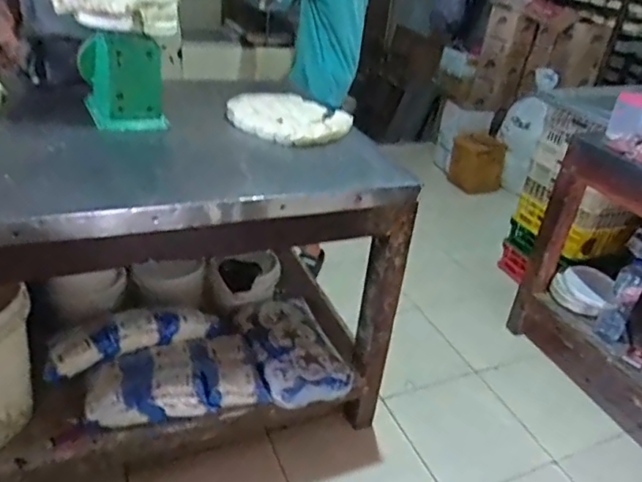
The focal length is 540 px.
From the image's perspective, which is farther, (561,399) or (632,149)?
(561,399)

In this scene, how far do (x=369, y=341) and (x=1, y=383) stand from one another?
2.948 ft

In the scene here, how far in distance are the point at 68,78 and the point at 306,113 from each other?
0.795 metres

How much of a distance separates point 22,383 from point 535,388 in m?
1.558

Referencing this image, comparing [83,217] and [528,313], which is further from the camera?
[528,313]

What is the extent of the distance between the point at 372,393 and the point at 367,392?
0.014 meters

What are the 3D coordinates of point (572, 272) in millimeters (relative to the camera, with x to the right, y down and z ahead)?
(948, 118, 2017)

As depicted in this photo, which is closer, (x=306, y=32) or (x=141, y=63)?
(x=141, y=63)

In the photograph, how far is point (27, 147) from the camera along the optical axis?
1.250 meters

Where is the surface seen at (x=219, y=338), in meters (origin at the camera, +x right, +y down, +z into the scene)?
(-0.292, 0.281, 1.577)

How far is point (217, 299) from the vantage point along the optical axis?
67.38 inches

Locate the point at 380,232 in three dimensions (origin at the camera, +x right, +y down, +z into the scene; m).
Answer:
(0.146, -0.021, 1.330)

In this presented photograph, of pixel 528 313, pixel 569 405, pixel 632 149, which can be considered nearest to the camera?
pixel 632 149

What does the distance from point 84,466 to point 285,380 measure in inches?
20.29

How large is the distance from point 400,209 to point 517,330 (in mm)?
1091

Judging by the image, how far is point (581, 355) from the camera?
190.9cm

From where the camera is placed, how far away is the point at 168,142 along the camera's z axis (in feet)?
4.439

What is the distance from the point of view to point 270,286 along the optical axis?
1770 millimetres

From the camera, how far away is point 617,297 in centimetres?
182.4

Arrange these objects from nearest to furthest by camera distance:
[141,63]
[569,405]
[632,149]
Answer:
[141,63] < [632,149] < [569,405]

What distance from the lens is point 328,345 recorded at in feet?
5.239

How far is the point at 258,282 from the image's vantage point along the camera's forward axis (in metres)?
1.755

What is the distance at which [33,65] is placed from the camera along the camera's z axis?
1.710m
